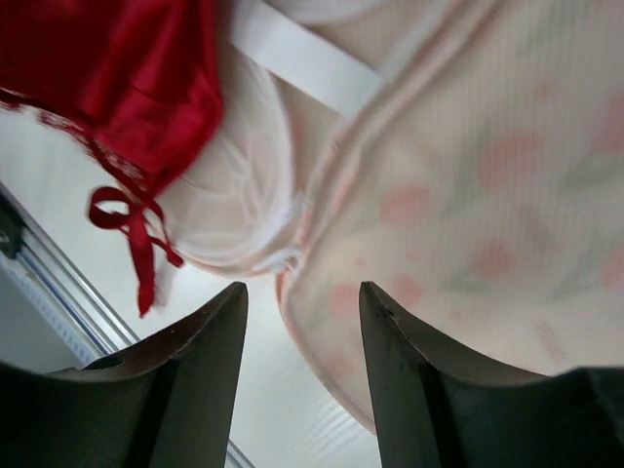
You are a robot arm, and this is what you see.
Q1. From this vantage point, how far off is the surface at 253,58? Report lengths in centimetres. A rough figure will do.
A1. 19 cm

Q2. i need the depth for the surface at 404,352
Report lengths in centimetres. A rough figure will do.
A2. 8 cm

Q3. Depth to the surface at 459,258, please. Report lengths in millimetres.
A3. 182 mm

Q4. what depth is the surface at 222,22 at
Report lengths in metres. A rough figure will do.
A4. 0.19 m

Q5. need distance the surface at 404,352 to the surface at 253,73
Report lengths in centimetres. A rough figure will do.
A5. 17 cm

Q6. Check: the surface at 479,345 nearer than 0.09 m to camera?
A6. no

